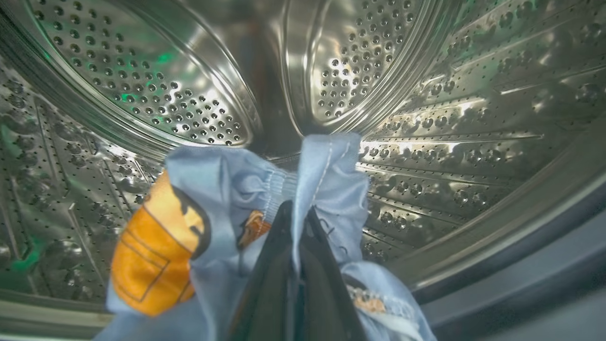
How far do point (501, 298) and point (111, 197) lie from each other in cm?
34.7

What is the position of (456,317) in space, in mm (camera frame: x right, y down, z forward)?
(74, 72, 106)

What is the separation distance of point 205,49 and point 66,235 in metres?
0.240

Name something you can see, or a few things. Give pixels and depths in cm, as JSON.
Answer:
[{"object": "steel drum", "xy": [189, 85], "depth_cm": 31.3}]

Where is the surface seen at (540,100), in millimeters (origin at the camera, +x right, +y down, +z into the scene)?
(206, -55, 190)

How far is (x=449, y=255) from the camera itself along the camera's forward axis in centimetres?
12.7

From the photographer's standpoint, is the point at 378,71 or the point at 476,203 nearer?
the point at 476,203

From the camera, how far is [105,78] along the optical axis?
11.50 inches

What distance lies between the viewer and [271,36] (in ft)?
0.902

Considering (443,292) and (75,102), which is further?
(75,102)

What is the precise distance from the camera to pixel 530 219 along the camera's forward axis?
10.5cm

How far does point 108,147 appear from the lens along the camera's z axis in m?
0.298

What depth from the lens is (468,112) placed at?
247 mm

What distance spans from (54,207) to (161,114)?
6.72 inches

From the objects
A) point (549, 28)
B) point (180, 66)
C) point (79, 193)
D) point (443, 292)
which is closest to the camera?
point (443, 292)

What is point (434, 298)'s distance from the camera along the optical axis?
0.118m

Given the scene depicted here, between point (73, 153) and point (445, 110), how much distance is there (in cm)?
43.6

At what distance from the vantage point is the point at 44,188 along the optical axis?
21.3cm
